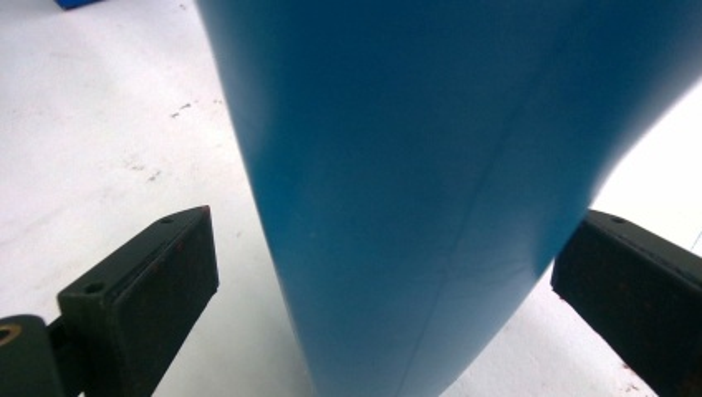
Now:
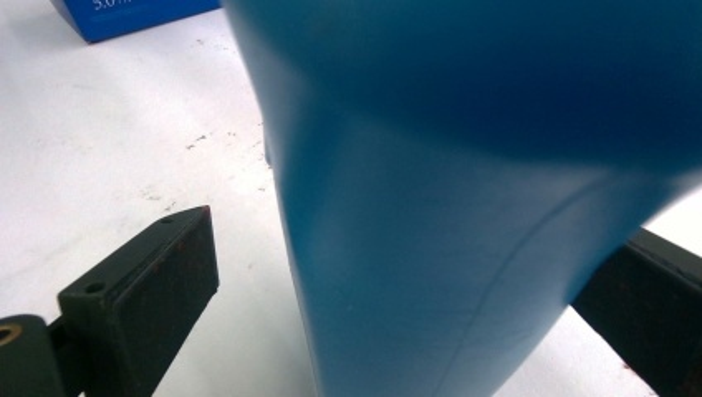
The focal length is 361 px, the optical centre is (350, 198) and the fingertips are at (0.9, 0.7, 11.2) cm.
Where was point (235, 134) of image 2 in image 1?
[222, 102]
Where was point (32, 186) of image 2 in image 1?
[9, 157]
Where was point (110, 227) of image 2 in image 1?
[92, 198]
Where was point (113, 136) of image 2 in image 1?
[93, 105]
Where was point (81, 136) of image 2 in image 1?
[60, 106]
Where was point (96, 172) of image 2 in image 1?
[77, 143]
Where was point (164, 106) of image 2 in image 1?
[146, 74]
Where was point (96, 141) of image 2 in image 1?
[75, 110]
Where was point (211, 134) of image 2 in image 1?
[196, 102]
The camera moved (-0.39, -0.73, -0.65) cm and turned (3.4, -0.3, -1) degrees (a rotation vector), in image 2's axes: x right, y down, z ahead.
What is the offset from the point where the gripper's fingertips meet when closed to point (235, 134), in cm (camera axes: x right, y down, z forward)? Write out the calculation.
Same point in image 1: (222, 102)
Lens distortion: small, but the shift is too small to rely on once the turn is undone
Depth ≈ 25.0 cm
Right of the camera = (x - centre x) * depth / focal length = (235 - 350) * 25.0 / 361 = -8.0 cm
Down from the camera = (y - centre y) * depth / focal length = (134 - 198) * 25.0 / 361 = -4.4 cm
Offset = (right, down, depth) - fingertips = (-8.0, -4.4, 25.0) - (0.9, 0.7, 11.2) = (-8.9, -5.1, 13.8) cm
Between the fingers? no
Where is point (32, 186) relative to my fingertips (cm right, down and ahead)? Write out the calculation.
Same point in image 1: (9, 157)
Lens distortion: small
With the camera's turn undone = (9, 157) rotated by (-3.4, 0.3, 1) degrees = (15, 173)
Disparity in x = 15 - 32 = -17 px
Pixels from centre = 15 - 350 = -335 px
Depth = (focal length * move right - pixels from centre * move ahead) / disparity = (361 * (-0.39) - (-335) * (-0.65)) / (-17) = (-140.79 - 217.75) / (-17) = -358.54 / (-17) = 21.1 cm
Right of the camera ≈ -18.8 cm
Down from the camera ≈ -0.7 cm
Offset = (right, down, depth) - fingertips = (-18.8, -0.7, 21.1) - (0.9, 0.7, 11.2) = (-19.7, -1.4, 9.9) cm
Between the fingers? no
